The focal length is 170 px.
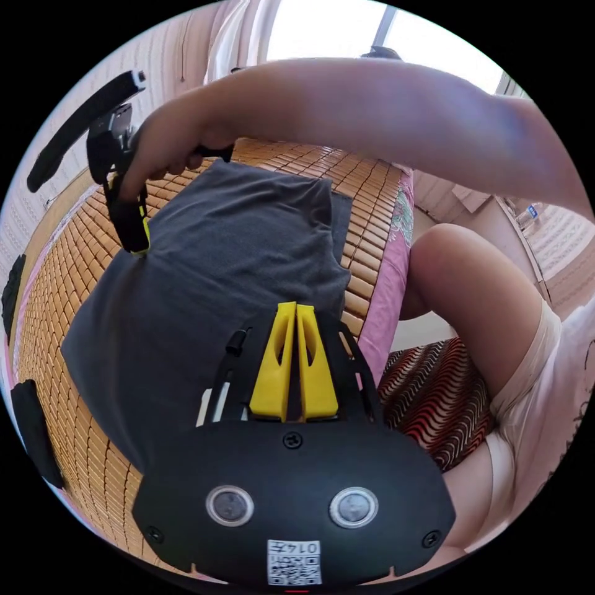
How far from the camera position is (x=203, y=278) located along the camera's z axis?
233mm

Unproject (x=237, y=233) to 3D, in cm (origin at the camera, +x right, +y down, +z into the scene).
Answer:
(-10.4, -11.6, 26.8)

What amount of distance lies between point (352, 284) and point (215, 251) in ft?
0.738

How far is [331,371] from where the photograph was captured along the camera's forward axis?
7.6 centimetres

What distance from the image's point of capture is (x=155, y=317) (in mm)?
201

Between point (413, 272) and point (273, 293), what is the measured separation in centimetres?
35.1

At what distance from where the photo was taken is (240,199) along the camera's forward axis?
291 millimetres

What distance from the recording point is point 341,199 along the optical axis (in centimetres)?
33.3

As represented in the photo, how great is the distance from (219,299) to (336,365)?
198 millimetres

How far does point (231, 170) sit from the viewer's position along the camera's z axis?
0.308 meters

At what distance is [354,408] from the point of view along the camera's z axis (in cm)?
6.0

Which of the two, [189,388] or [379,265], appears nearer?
[189,388]

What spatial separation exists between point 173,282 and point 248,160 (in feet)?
1.316

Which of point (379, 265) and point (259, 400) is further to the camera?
point (379, 265)

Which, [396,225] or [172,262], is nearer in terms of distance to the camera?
[172,262]

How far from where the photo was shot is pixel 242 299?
0.230 meters

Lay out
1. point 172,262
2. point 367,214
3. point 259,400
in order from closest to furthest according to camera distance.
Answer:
point 259,400 < point 172,262 < point 367,214

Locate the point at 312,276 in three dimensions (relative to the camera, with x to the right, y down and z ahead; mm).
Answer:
(19, -39, 254)

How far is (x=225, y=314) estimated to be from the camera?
0.219 m

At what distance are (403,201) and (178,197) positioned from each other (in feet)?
1.892

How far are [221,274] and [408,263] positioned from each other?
1.325 ft

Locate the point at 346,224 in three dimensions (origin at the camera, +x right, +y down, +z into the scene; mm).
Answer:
(90, -153, 310)

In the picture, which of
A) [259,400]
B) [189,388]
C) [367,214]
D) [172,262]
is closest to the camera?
[259,400]
